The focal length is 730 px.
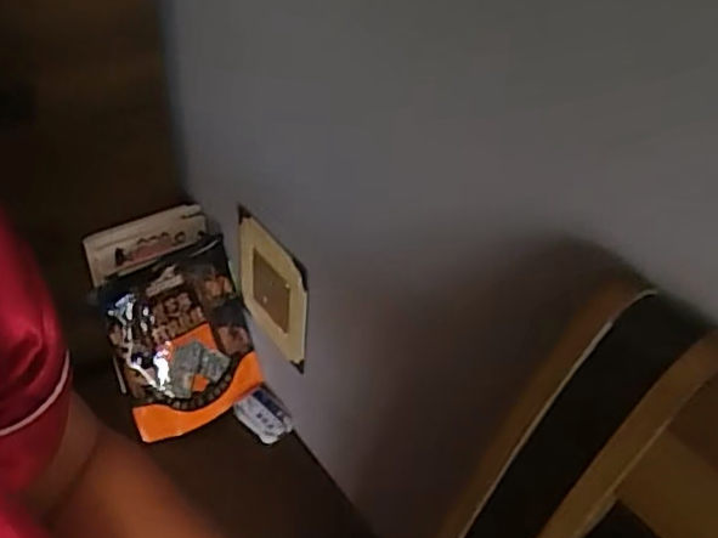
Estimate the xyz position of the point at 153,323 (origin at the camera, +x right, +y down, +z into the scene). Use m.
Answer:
(-0.300, 0.080, 1.035)

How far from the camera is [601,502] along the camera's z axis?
45.4 cm

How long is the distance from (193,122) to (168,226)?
0.559ft

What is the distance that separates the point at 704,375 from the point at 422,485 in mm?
516

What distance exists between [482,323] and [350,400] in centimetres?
29.7

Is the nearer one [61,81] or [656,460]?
[656,460]

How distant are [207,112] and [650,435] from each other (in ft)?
2.502

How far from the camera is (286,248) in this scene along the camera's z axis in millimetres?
951

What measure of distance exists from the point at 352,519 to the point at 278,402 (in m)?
0.218

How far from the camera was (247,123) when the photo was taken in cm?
94.4

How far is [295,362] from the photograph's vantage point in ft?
3.387

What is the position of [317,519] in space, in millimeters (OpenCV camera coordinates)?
(-60, 351, 1019)

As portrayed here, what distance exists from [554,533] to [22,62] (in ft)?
2.876

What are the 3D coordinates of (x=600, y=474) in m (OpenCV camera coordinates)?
(0.140, 0.121, 0.449)

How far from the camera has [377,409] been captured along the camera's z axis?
0.927 metres

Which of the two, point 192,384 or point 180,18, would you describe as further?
point 192,384

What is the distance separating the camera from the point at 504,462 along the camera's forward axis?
19.66 inches

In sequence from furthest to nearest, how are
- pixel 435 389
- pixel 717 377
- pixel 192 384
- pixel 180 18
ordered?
pixel 192 384 → pixel 180 18 → pixel 435 389 → pixel 717 377

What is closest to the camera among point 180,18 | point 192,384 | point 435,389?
point 435,389

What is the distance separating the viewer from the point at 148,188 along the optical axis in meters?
1.101

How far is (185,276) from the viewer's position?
1.077 metres

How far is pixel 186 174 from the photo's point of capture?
111.5cm

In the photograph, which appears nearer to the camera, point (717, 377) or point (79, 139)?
point (717, 377)
